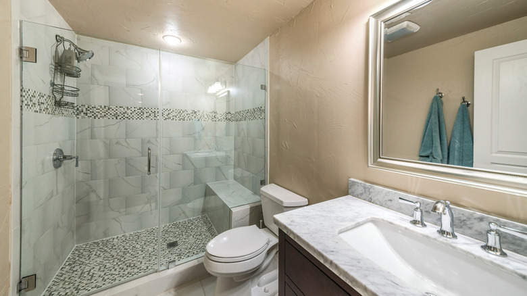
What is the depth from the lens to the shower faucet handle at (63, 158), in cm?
156.9
